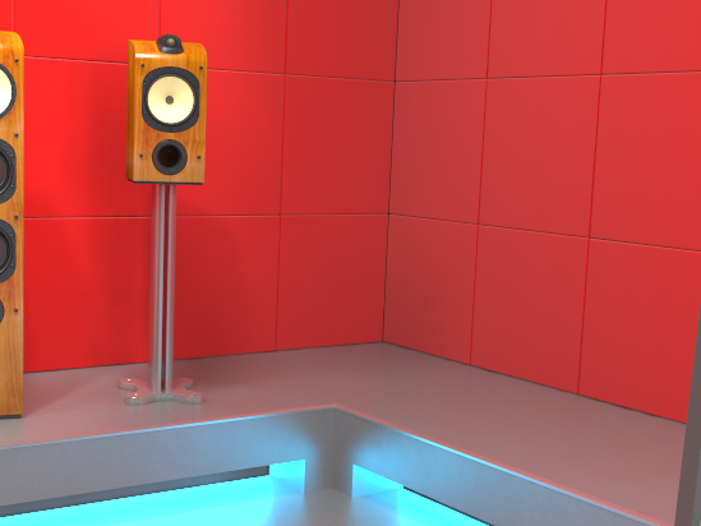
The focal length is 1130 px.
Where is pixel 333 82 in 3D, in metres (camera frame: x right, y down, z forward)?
(-0.06, -0.66, 4.16)

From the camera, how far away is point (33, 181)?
3518 mm

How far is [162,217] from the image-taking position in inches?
128

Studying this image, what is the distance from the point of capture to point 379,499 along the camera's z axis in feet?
10.7

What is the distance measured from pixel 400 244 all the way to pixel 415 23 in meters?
0.82

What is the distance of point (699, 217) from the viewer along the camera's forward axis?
3269mm

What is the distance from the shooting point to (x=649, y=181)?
3.40 metres

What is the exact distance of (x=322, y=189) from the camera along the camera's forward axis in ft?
13.7

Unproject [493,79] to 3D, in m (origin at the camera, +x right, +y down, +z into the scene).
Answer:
(0.48, -0.62, 3.91)

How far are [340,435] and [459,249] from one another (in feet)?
3.36

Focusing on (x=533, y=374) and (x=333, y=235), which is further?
(x=333, y=235)

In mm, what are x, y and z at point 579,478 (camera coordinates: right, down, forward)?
(543, 513, 2728)

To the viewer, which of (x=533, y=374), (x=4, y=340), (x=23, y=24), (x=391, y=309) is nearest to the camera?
(x=4, y=340)

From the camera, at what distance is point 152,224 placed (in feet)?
10.9

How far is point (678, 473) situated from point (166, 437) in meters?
1.31

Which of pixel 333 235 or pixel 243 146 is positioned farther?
pixel 333 235

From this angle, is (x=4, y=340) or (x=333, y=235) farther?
(x=333, y=235)

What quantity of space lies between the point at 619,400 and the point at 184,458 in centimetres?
136

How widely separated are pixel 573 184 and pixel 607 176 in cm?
13

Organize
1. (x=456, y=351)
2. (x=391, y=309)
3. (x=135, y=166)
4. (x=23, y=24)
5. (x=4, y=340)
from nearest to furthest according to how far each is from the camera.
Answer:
(x=4, y=340) < (x=135, y=166) < (x=23, y=24) < (x=456, y=351) < (x=391, y=309)

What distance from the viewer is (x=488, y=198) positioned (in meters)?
3.94

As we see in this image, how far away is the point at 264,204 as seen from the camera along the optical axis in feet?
13.3

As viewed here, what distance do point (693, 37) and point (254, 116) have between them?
58.3 inches
